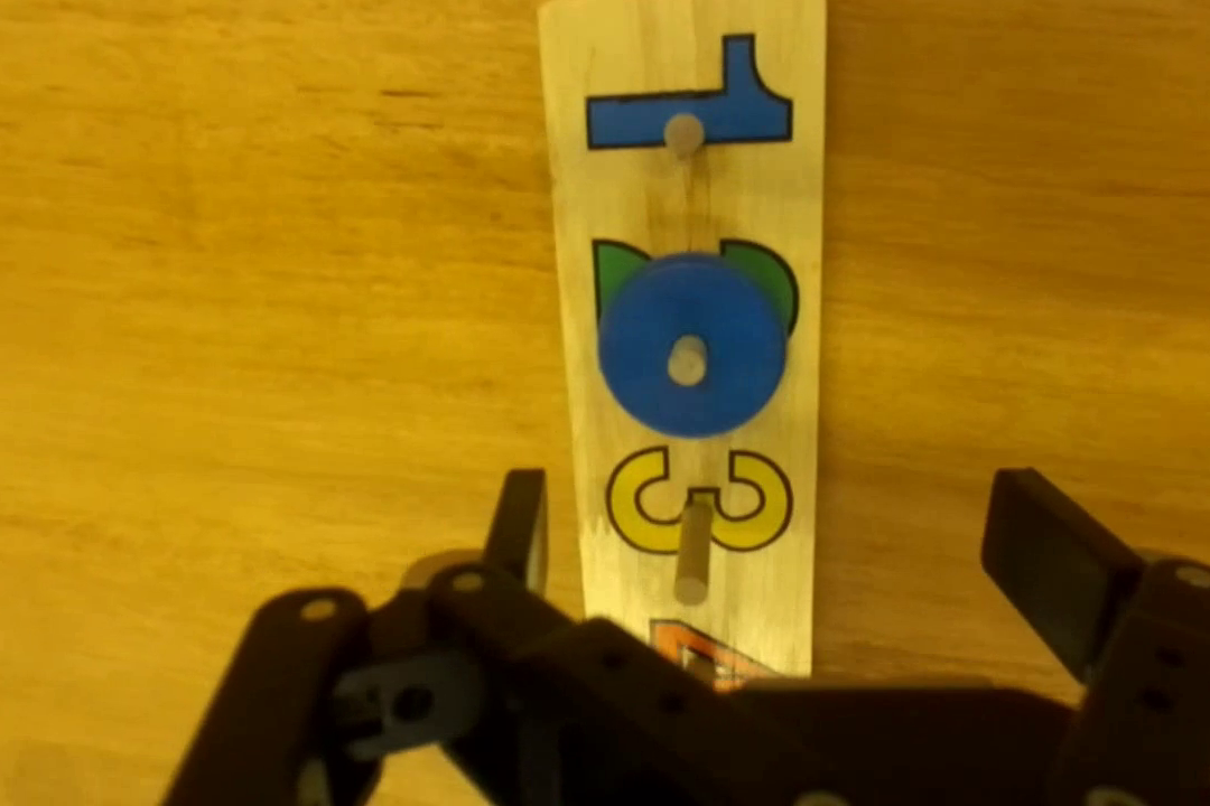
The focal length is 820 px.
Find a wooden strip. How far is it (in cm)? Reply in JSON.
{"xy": [700, 462], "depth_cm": 19.0}
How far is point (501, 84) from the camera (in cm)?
17.0
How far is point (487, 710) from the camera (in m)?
0.115
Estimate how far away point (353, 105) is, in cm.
17.5
